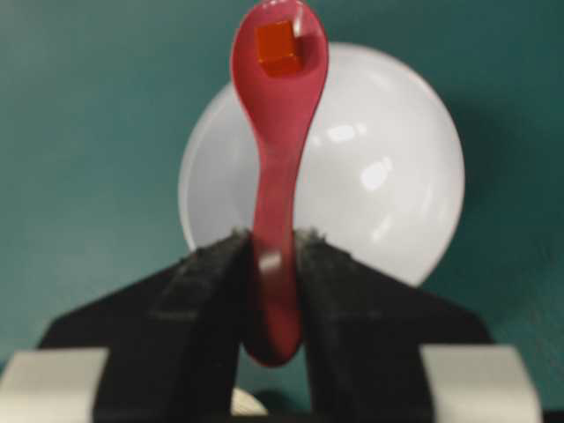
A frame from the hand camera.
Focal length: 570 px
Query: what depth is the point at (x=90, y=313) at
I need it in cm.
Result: 8.9 cm.
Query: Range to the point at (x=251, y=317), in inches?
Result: 5.4 in.
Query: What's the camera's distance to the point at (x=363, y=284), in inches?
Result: 4.1 in.
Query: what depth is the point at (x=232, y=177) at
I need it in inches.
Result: 13.8 in.
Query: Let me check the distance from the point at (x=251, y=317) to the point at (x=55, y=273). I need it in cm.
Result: 32.2 cm.
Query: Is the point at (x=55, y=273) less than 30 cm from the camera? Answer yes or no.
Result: No.
